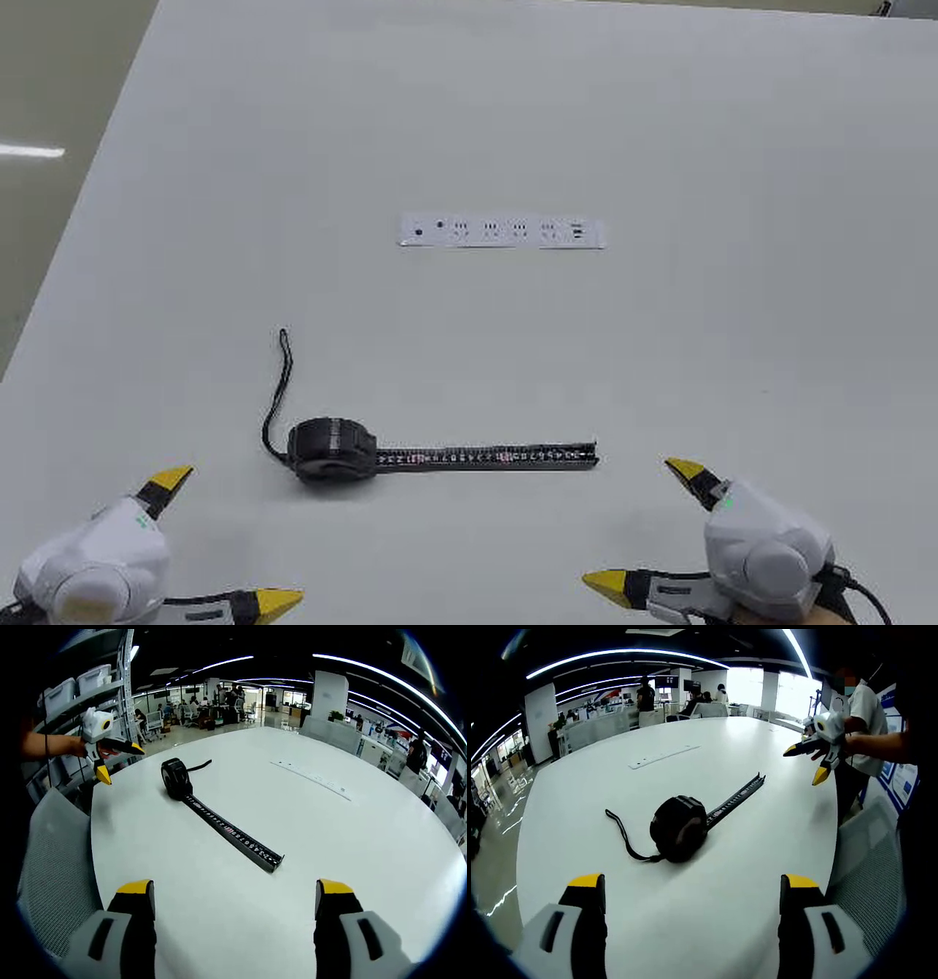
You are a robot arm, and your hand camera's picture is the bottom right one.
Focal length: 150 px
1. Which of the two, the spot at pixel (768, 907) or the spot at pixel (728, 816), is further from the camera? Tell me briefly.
The spot at pixel (728, 816) lies farther out.
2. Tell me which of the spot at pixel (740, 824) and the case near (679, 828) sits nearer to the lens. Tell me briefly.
The case near (679, 828) is nearer the lens.
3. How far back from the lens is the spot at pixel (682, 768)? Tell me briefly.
About 17.9 inches.
